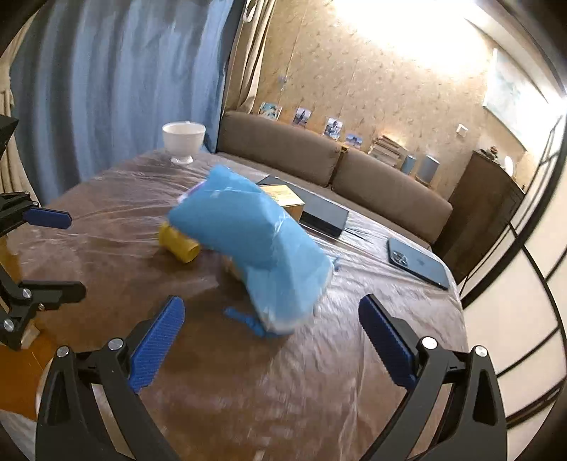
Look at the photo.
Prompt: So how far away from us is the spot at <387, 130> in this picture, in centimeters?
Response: 138.6 centimeters from the camera.

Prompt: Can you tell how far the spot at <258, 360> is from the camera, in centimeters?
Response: That's 16.4 centimeters.

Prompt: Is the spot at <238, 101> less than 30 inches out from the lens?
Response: Nope.

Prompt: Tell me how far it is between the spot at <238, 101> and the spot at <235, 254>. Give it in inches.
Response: About 68.2 inches.

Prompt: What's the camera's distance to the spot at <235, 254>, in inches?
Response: It's 6.3 inches away.

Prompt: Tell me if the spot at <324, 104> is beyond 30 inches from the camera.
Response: Yep.

